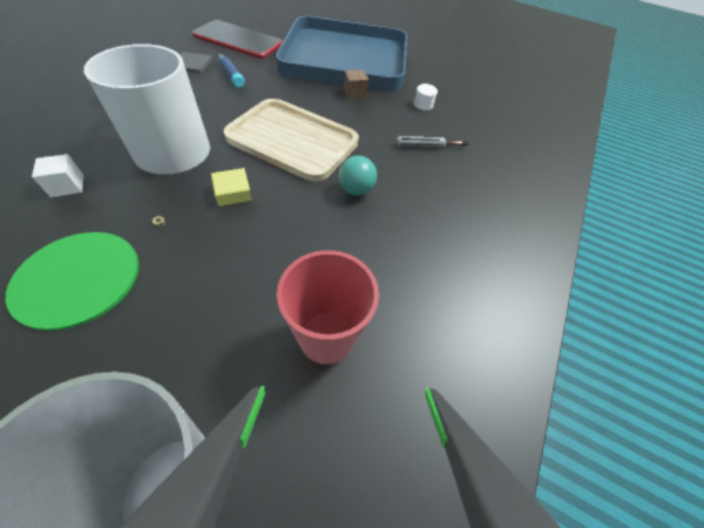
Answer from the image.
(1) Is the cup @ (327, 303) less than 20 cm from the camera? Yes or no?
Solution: No
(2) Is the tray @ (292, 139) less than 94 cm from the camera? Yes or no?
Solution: Yes
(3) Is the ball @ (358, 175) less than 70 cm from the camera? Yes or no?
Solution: Yes
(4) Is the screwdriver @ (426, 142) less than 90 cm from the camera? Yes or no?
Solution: Yes
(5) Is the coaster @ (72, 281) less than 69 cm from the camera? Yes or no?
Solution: Yes
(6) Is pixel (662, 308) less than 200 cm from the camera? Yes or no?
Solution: Yes
